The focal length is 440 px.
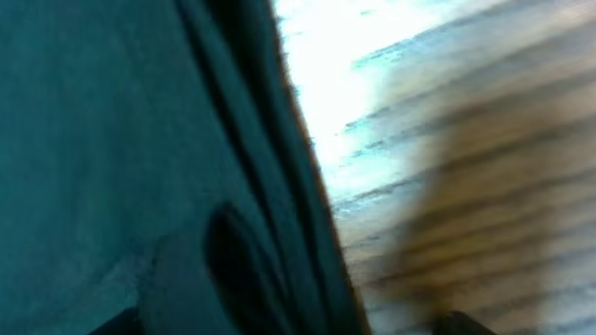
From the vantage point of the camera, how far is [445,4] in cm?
8.7

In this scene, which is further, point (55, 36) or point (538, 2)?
point (55, 36)

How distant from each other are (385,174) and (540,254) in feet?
0.117

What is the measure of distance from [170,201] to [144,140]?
16 millimetres

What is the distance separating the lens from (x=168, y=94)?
102 millimetres

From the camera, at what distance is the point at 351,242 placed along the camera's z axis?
0.326 ft

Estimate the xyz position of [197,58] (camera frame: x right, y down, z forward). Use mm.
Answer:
(-23, -25, 99)

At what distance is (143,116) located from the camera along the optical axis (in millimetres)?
104

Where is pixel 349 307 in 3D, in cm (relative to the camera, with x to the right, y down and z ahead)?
(1.2, 3.2, 10.0)

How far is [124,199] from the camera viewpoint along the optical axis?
0.356 ft

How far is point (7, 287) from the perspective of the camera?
12.1 centimetres

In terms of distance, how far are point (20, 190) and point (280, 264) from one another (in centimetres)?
7.4

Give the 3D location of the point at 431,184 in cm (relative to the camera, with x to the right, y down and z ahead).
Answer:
(2.8, 0.4, 9.3)

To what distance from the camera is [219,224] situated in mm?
103

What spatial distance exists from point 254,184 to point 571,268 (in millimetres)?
69

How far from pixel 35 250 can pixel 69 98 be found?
0.142ft

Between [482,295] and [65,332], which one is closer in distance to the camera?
[482,295]

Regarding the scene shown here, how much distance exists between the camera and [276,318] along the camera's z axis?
0.104 metres

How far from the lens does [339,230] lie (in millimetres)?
100
